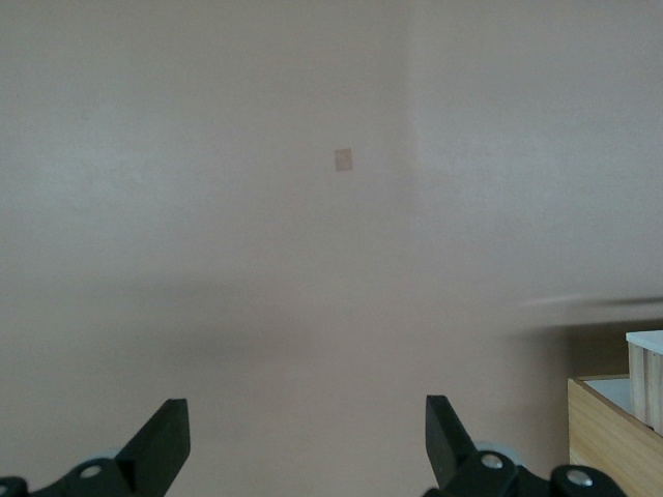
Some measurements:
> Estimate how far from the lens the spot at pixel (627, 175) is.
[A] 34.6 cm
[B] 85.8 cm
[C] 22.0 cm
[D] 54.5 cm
[D] 54.5 cm
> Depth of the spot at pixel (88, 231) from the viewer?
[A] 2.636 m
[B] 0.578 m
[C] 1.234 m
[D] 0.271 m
[B] 0.578 m
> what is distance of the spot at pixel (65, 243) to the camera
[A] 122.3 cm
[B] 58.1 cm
[B] 58.1 cm
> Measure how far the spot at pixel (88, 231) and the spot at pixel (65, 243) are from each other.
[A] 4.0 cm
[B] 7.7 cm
[A] 4.0 cm
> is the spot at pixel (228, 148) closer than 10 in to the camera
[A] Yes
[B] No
[B] No
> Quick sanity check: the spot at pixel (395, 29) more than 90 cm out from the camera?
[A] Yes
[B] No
[B] No
